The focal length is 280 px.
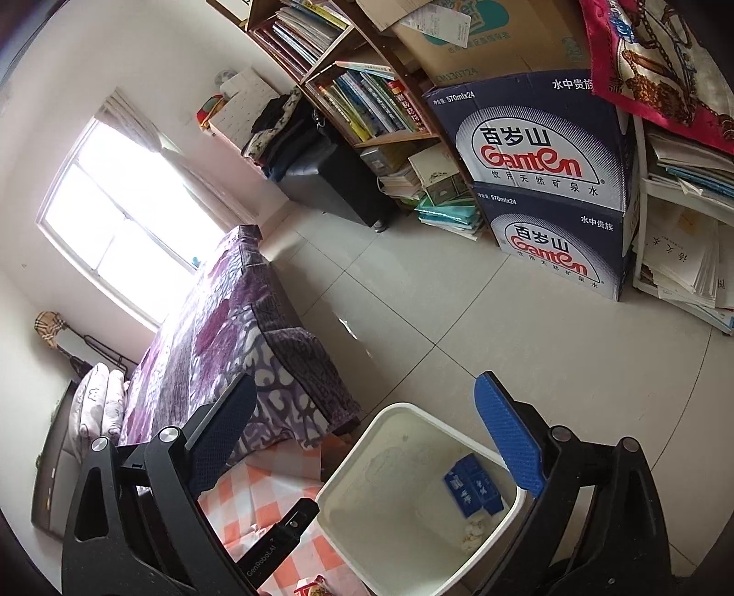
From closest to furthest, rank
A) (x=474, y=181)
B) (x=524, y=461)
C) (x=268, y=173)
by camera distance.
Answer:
(x=524, y=461), (x=474, y=181), (x=268, y=173)

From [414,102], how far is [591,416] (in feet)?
2.319

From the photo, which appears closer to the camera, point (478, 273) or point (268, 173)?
point (478, 273)

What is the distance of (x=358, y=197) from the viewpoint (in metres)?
1.023

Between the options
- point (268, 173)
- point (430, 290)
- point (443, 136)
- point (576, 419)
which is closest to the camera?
point (576, 419)

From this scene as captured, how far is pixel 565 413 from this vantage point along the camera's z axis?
0.404 m

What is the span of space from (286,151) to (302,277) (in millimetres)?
733

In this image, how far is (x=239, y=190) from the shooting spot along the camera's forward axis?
6.731 feet

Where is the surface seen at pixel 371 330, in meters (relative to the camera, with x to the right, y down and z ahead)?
(0.014, 0.095, 0.867)

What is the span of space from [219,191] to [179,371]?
5.637 feet

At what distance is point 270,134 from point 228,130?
0.380 metres

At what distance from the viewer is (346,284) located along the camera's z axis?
110.4 centimetres

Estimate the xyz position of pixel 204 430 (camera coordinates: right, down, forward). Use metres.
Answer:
(-0.051, 0.041, 0.071)

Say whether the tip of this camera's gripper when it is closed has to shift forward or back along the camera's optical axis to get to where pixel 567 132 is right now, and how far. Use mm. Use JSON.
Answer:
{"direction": "forward", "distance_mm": 148}

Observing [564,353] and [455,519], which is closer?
[455,519]

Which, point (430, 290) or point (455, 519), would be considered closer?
point (455, 519)

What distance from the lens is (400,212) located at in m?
1.168

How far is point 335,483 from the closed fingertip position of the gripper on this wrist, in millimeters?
301

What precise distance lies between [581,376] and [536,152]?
0.422 meters

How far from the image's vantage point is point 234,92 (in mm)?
1331

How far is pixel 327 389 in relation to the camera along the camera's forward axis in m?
0.531

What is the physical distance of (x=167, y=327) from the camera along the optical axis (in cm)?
136.0

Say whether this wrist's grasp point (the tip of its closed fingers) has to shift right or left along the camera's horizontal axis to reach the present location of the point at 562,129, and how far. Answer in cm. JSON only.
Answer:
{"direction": "right", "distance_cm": 28.3}

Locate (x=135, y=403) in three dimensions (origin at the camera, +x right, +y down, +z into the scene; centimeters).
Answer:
(-128.8, 58.0, 109.4)

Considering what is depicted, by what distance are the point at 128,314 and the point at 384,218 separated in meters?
2.495

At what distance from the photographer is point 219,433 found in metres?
0.077

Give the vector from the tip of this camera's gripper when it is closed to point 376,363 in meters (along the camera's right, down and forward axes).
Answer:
(0.024, 0.143, 0.645)
